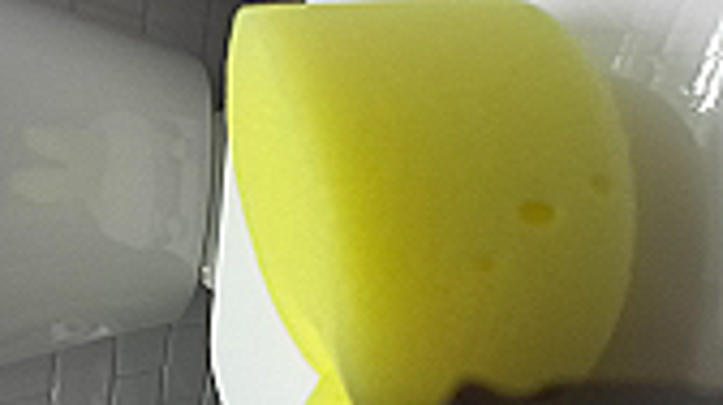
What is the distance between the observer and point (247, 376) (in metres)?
0.276

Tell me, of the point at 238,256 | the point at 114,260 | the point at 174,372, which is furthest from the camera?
the point at 174,372

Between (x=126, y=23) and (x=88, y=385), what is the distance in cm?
55.2

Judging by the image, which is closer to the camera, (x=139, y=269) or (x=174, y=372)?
(x=139, y=269)

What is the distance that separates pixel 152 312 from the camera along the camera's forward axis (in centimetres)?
44.3

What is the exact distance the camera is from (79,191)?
1.152 feet

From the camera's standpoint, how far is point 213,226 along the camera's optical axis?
435mm

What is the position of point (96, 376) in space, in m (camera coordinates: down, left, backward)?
(0.276, 0.411, -0.602)

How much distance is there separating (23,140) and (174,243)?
16.1 cm

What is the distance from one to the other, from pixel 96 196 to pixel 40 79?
0.110 meters

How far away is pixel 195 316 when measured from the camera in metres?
0.676

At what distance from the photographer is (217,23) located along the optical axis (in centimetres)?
54.3

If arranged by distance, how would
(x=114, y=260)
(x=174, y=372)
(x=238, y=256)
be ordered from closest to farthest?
1. (x=238, y=256)
2. (x=114, y=260)
3. (x=174, y=372)

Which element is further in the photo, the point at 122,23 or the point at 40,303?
the point at 122,23

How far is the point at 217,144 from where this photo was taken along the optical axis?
0.419 meters

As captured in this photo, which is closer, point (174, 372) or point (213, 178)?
point (213, 178)

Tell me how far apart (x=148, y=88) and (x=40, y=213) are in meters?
0.154

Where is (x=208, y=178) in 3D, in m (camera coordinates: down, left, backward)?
(-0.030, 0.158, -0.418)

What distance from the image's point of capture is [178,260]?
1.395ft

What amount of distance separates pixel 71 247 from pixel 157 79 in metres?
0.187

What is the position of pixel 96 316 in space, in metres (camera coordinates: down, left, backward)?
(0.119, 0.273, -0.401)

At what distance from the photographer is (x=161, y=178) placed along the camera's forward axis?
0.391 m

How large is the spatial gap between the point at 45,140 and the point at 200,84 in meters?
0.156
